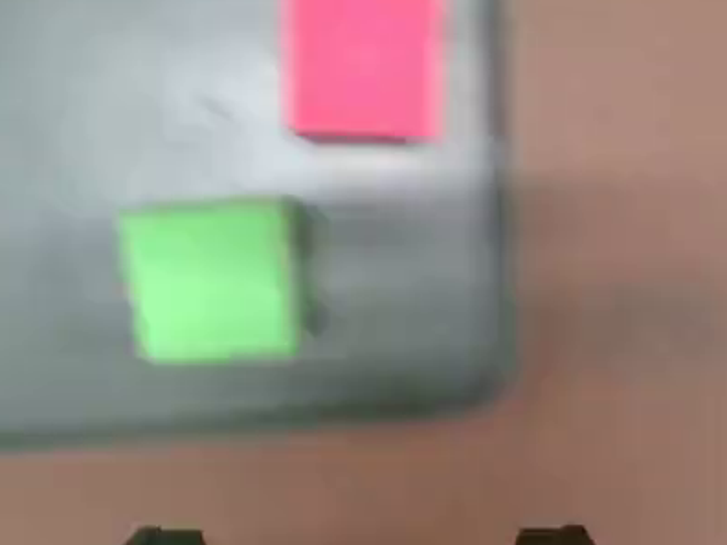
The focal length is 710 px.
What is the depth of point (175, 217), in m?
0.284
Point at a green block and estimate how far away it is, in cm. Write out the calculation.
Location: (212, 276)
Edges: (128, 291), (296, 275)
Size in the image = √((296 - 128)² + (291 - 275)²) = 169 px
Physical size ≈ 6.9 cm
Distance = focal length · physical size / size in the image = 710 · 6.9 / 169 = 29.0 cm
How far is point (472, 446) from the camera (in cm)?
38.0
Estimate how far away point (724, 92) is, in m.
0.345
